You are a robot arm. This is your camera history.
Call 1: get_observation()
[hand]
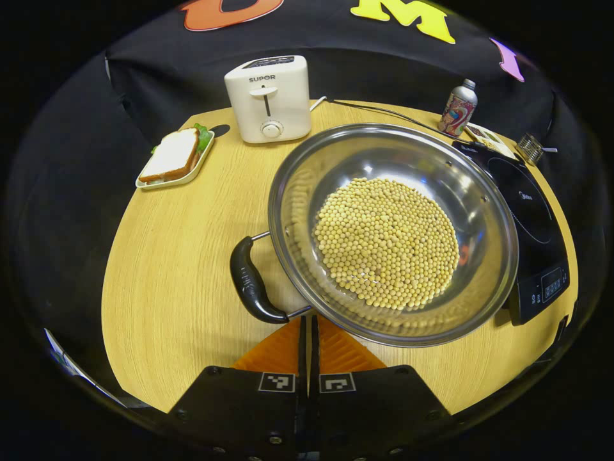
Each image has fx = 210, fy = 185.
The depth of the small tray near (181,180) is 27 centimeters.
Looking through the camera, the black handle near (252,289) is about 15 centimeters away.
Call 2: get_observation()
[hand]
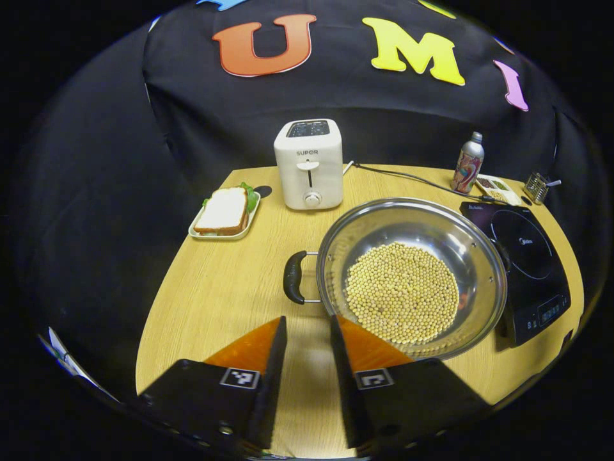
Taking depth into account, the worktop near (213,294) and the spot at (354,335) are 25 centimeters apart.
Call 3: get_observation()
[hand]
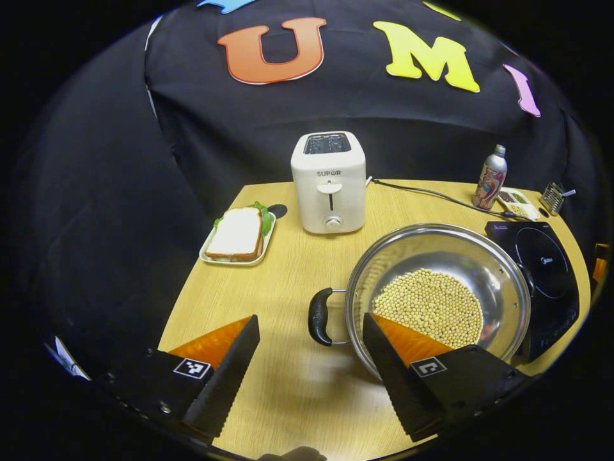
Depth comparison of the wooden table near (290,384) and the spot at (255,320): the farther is the wooden table near (290,384).
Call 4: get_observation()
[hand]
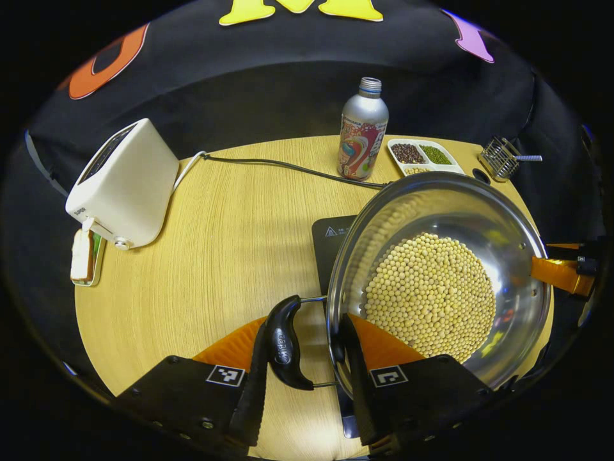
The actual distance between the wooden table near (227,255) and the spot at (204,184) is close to 17 centimeters.
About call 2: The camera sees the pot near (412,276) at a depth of 27 centimeters.
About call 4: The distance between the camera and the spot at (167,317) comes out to 21 centimeters.
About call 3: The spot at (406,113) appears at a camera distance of 43 centimeters.
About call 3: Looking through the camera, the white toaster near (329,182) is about 29 centimeters away.
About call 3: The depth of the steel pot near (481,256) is 22 centimeters.
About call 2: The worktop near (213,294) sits 28 centimeters from the camera.
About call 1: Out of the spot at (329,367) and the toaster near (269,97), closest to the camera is the spot at (329,367).
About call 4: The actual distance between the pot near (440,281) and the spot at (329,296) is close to 14 centimeters.
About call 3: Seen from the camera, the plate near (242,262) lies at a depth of 34 centimeters.
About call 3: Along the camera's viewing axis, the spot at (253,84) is 40 centimeters out.
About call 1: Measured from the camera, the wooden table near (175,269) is 21 centimeters away.
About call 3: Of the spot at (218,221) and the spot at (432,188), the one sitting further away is the spot at (432,188).
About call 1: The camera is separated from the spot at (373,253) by 21 centimeters.
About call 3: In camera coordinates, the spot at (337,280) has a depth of 30 centimeters.
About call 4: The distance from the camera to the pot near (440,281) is 18 centimeters.
